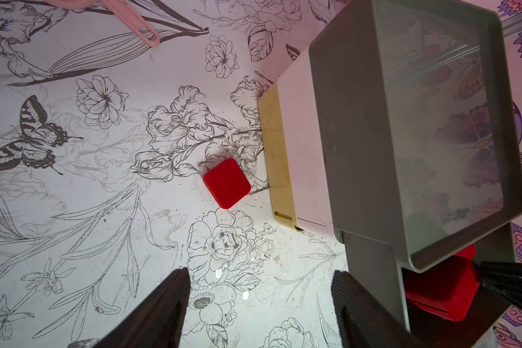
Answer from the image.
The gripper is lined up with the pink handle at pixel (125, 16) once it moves 0.18m left and 0.14m up.
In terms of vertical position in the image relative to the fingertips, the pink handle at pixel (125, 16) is further up.
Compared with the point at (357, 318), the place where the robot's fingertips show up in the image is higher.
